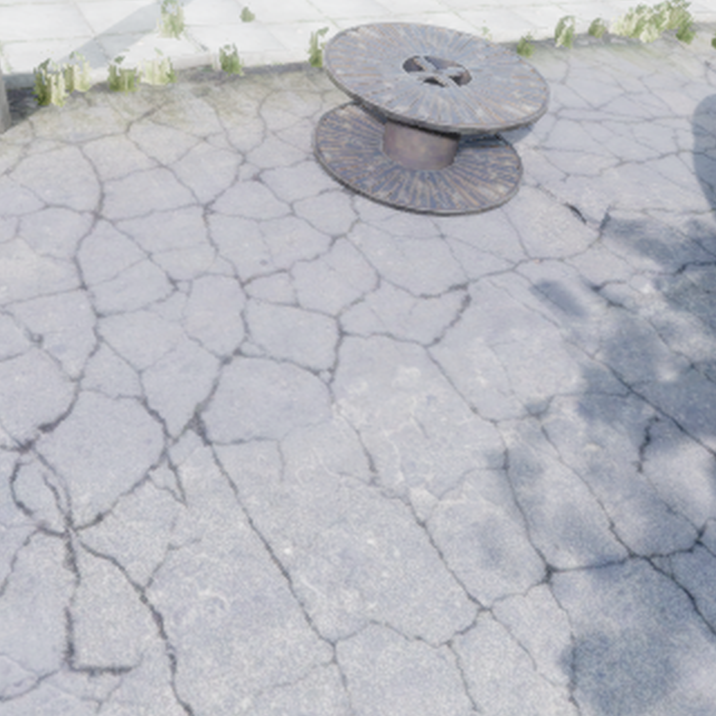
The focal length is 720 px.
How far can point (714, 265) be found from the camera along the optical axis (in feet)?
20.8

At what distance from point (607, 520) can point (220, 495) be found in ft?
7.34

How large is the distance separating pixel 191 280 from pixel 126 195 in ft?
3.84

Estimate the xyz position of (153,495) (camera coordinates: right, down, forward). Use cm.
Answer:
(-111, 72, 398)

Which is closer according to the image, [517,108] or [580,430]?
[580,430]

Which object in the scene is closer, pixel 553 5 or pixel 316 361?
pixel 316 361

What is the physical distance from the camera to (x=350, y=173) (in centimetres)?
635

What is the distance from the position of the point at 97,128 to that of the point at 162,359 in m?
2.94

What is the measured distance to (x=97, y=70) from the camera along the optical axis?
22.3 feet

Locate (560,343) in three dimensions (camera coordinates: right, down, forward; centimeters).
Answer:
(149, -14, 532)

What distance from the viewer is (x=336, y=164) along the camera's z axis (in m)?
6.42

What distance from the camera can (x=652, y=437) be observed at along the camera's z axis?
4831mm

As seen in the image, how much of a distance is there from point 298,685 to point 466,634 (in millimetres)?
867

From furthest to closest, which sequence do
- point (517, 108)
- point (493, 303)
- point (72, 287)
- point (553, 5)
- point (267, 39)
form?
point (553, 5), point (267, 39), point (517, 108), point (493, 303), point (72, 287)

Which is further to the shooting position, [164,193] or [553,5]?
[553,5]

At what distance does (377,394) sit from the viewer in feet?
15.4

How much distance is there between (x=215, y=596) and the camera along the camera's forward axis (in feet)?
12.1

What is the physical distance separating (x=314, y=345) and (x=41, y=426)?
1.76 m

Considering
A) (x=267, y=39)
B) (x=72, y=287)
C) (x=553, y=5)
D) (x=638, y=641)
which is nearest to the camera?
(x=638, y=641)

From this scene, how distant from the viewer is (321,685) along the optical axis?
3484 millimetres

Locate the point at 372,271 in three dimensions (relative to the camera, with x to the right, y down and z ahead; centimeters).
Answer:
(11, -70, 554)

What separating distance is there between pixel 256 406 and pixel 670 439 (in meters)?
2.72

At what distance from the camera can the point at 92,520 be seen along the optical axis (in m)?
3.83
